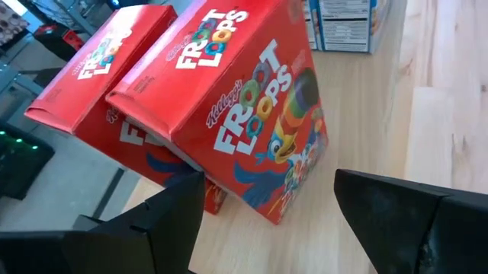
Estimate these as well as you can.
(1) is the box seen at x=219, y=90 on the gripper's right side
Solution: no
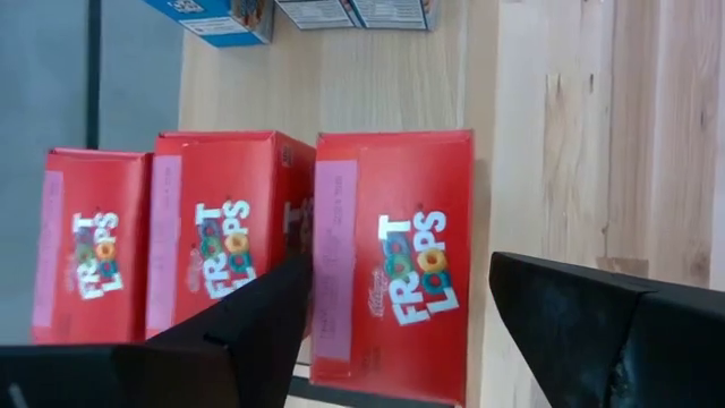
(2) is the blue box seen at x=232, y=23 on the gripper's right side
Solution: no
